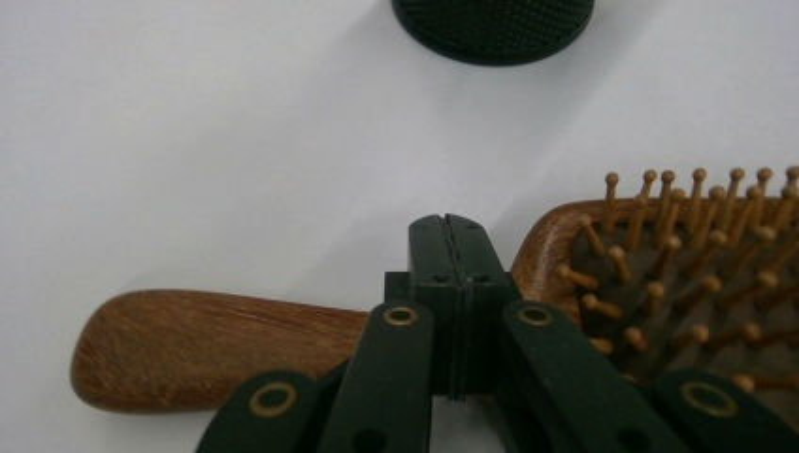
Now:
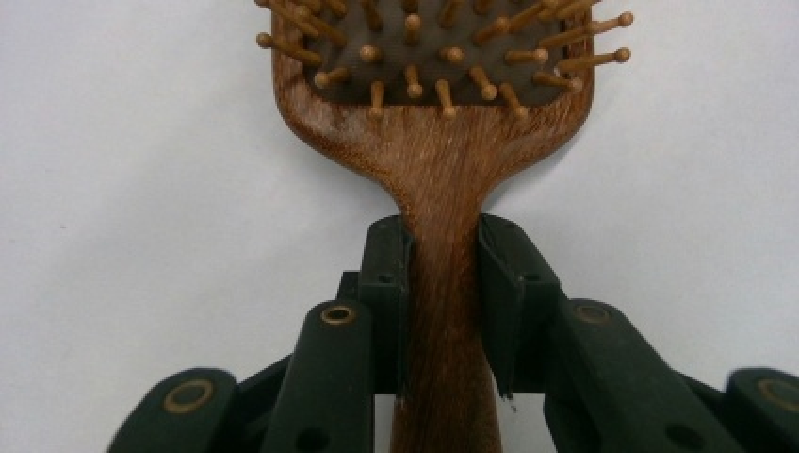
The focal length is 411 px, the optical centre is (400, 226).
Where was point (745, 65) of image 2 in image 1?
out of view
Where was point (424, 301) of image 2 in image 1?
moved
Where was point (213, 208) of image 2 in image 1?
out of view
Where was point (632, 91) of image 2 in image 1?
out of view
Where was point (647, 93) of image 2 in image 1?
out of view
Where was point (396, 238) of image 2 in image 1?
on the gripper
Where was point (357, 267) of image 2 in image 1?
on the gripper
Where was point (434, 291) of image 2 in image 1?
moved
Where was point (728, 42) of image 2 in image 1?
out of view
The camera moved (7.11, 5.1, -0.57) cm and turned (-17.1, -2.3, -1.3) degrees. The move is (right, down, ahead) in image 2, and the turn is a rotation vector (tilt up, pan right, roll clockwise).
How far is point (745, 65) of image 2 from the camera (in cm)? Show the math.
Match in image 1: out of view, so can't triangulate
Depth by eye: about 11.5 cm
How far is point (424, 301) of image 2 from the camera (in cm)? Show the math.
Match in image 1: it moved, so can't triangulate
Depth by eye: about 8.3 cm
